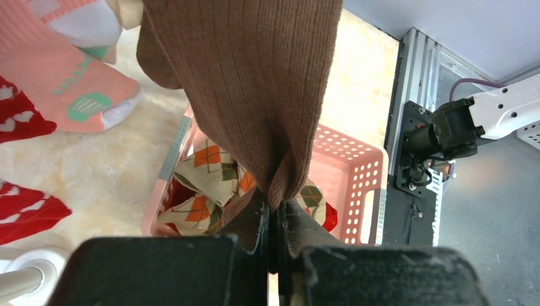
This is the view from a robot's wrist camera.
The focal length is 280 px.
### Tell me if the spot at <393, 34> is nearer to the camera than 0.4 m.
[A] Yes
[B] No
[B] No

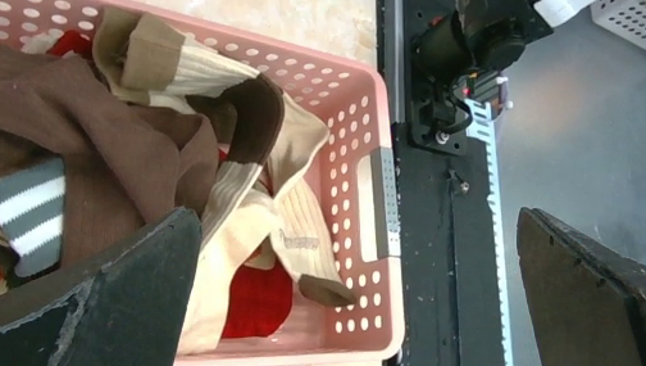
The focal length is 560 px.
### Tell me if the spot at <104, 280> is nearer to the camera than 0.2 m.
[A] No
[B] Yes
[B] Yes

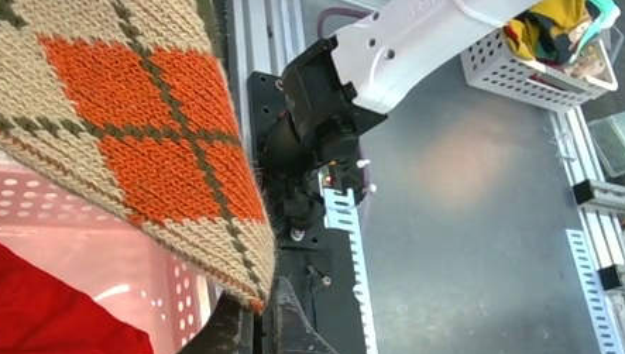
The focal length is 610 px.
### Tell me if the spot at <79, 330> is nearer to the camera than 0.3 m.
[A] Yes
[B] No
[B] No

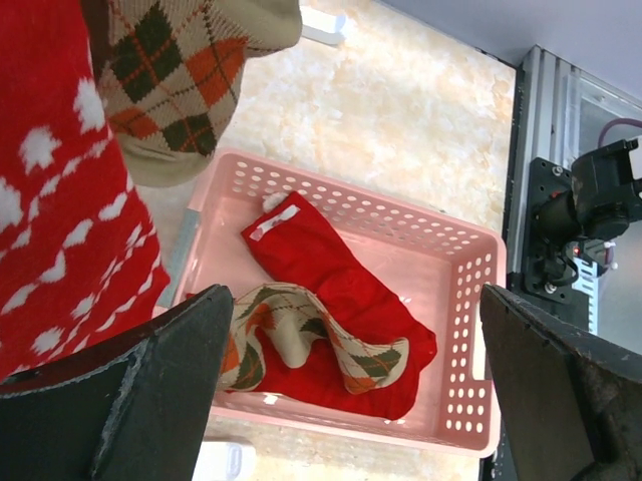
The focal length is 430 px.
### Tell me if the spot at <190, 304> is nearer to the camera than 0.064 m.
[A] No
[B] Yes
[A] No

